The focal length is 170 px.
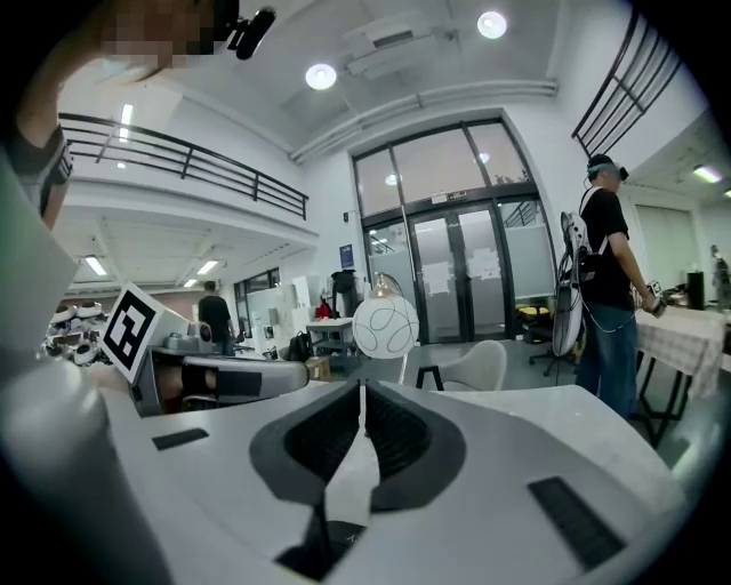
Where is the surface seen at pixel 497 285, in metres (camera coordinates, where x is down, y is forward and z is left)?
(-0.195, 2.495, -2.242)

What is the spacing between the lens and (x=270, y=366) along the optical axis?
11.9 cm

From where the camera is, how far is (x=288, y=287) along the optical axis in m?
3.540

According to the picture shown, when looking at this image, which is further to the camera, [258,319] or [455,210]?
[258,319]

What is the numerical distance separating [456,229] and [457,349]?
81.79 inches

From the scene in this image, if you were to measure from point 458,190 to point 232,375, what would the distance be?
3659 millimetres

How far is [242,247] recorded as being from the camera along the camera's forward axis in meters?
3.262

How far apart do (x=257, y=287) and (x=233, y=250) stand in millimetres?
1491

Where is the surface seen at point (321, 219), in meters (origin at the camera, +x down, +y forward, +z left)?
(-1.639, 3.455, 0.918)

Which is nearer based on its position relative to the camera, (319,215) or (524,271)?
(524,271)

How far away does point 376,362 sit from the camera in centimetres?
264.4

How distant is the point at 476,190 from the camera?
243.8 centimetres

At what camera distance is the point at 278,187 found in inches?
114.74

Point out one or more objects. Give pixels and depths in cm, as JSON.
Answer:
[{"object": "lamp", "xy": [386, 325], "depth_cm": 28.2}]

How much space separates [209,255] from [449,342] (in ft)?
17.496

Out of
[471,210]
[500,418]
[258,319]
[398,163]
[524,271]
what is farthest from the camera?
[258,319]

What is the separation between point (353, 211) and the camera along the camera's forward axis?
313.7cm

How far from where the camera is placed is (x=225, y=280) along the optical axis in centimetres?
455.7
